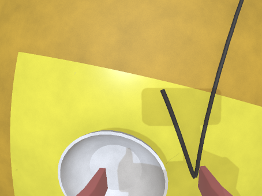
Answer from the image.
**Question:** Camera-to-point (128,22) range? (Unit: centimeters) Format: JSON
**Answer:** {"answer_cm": 20.0}

**Question:** Checking: how far is the bowl near (124,174) from my camera right now? (Unit: centimeters) Format: JSON
**Answer:** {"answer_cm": 21.5}

**Question:** Please estimate how far point (95,132) lies from the bowl near (124,174). (Unit: centimeters) Format: JSON
**Answer:** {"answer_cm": 7.9}

**Question:** Work out how far point (0,186) is from the camera's viewpoint. (Unit: centimeters) Format: JSON
**Answer:** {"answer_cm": 24.1}

**Question:** Not the pixel distance, the real one: how far is point (61,194) from point (166,95)? (Unit: centimeters) Format: JSON
**Answer:** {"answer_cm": 20.1}

